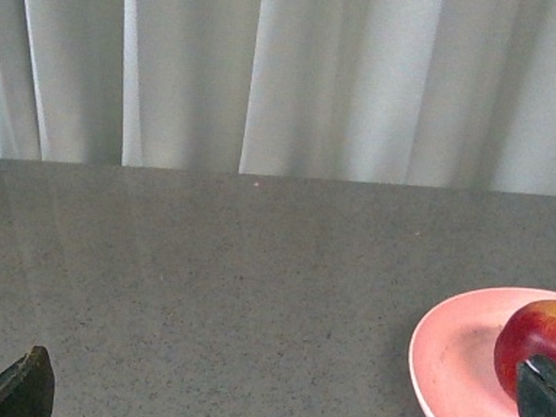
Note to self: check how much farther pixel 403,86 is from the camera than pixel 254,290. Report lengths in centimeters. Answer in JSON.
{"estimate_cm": 15.0}
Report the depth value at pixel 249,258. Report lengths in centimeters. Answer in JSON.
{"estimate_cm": 57.8}
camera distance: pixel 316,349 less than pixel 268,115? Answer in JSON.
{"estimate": true}
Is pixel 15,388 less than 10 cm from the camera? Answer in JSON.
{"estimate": true}
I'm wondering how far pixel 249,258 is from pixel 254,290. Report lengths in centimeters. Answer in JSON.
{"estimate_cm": 5.6}
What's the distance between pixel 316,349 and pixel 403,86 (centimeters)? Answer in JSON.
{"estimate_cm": 35.1}
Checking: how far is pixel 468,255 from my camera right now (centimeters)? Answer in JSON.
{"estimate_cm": 59.8}
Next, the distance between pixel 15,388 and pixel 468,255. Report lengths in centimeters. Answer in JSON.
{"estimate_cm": 56.6}
